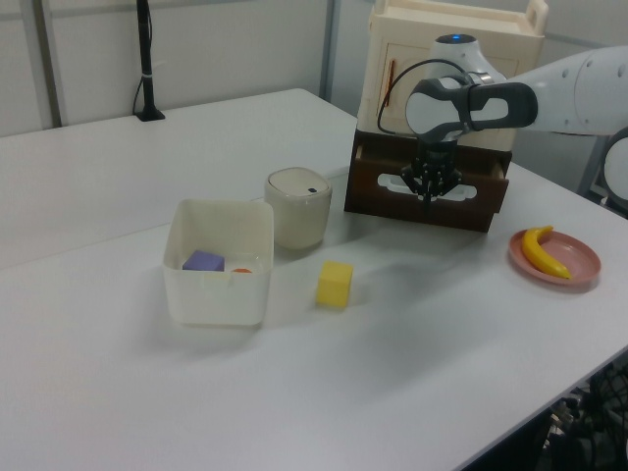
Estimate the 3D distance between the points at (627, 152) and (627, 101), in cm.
9.5
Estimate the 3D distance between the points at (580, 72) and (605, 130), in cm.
8.0
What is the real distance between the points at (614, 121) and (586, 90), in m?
0.050
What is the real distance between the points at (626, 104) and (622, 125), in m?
0.032
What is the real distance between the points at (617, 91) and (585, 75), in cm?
5.3
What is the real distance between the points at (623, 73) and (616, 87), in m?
0.017
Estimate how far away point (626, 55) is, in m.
0.698
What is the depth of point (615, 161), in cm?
64.0
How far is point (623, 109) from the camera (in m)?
0.695
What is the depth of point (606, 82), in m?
0.704
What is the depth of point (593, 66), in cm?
72.8
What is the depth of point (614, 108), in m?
0.703
